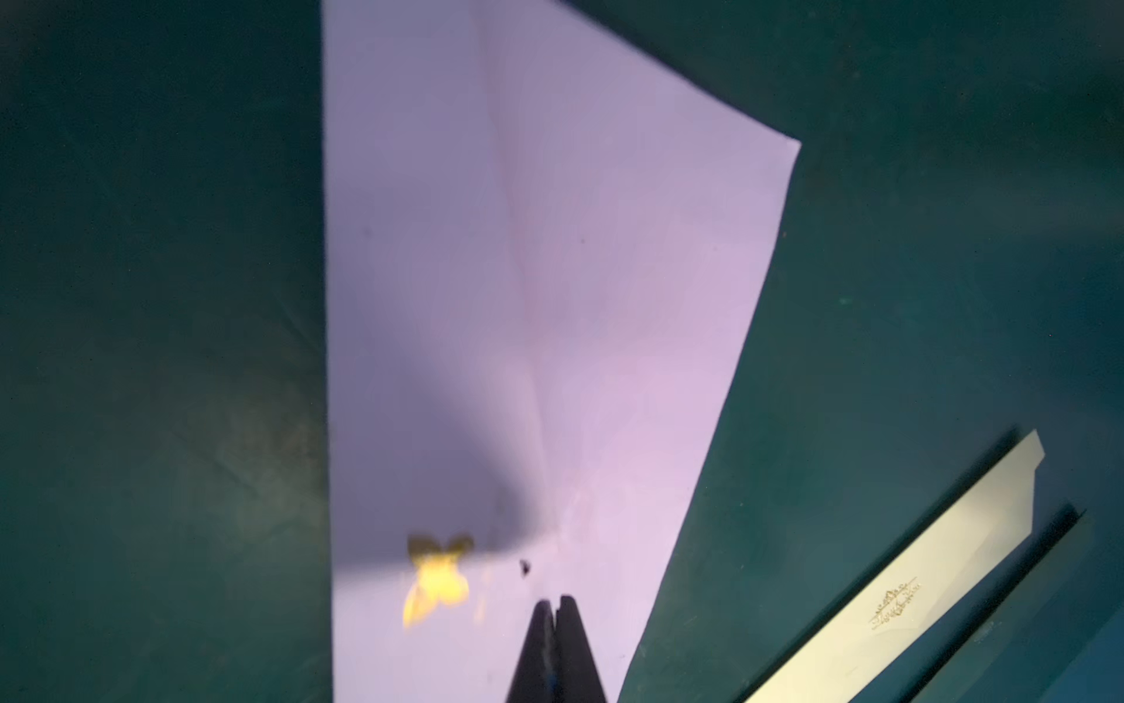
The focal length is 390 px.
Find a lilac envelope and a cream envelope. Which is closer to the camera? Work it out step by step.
Lilac envelope: at (556, 201), depth ≈ 8.9 cm
Cream envelope: at (981, 528), depth ≈ 23.6 cm
Depths: 8.9 < 23.6
Closer: lilac envelope
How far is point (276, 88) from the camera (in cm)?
7.0
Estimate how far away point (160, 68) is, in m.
0.06
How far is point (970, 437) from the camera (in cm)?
19.3
